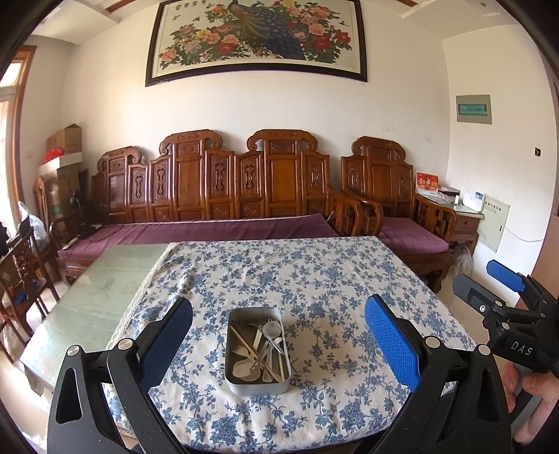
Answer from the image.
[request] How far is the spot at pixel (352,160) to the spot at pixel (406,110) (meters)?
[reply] 0.77 metres
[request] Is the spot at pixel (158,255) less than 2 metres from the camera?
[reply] Yes
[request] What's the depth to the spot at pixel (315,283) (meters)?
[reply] 0.67 metres
